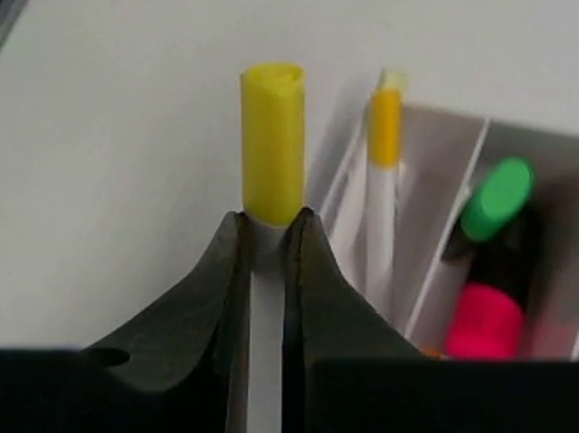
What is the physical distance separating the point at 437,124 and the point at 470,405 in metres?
0.260

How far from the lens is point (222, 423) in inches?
3.18

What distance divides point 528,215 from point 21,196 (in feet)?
0.845

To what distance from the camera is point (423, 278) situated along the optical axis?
10.20 inches

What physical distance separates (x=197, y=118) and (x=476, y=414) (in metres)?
0.346

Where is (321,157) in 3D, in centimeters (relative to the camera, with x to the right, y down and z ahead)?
(1.7, -3.1, 36.0)

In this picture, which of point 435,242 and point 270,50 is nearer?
point 435,242

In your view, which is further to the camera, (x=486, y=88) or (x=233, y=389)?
(x=486, y=88)

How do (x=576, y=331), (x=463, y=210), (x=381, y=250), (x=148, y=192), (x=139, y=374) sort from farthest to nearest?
1. (x=148, y=192)
2. (x=381, y=250)
3. (x=463, y=210)
4. (x=576, y=331)
5. (x=139, y=374)

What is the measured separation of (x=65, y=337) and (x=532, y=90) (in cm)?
27.2

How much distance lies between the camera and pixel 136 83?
37.5 centimetres

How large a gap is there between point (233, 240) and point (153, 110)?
0.259 meters

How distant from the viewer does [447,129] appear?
282 mm

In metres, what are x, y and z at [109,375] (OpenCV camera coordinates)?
(-0.011, 0.009, 0.042)

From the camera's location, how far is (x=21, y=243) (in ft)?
1.179

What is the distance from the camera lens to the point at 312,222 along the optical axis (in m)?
0.139

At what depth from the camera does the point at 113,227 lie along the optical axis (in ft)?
1.176

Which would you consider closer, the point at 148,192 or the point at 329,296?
the point at 329,296

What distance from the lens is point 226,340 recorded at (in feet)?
0.281

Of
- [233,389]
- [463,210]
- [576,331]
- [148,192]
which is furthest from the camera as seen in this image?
[148,192]

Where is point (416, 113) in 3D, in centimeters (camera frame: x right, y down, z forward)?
(5.3, -4.3, 28.5)

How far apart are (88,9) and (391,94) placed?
0.208m

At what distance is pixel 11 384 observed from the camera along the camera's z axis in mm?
34
